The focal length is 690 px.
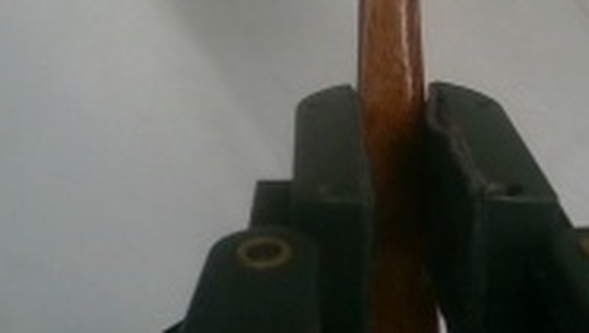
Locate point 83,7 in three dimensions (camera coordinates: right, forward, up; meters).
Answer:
(-0.068, 0.222, 0.051)

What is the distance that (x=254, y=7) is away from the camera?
0.705 ft

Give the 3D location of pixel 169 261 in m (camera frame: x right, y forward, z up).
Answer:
(-0.035, 0.201, -0.027)

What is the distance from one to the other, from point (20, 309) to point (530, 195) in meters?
0.171

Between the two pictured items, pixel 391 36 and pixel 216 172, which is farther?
pixel 216 172

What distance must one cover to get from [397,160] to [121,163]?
5.25 inches

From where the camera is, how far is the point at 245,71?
0.211m

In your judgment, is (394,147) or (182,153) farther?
(182,153)

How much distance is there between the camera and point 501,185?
7.3 cm

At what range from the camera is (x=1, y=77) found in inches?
8.62

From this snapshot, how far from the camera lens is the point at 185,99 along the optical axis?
0.211 meters

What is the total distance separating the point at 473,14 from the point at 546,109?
3.7cm

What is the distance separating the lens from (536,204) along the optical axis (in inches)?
2.79

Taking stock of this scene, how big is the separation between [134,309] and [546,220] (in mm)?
151

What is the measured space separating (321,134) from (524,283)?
0.097ft

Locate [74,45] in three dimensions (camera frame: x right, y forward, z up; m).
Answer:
(-0.069, 0.219, 0.038)

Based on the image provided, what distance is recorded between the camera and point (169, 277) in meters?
0.200

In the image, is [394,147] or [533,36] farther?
[533,36]

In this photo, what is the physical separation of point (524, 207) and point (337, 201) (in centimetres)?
1.9

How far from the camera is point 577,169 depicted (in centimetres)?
19.3

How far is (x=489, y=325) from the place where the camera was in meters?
0.074
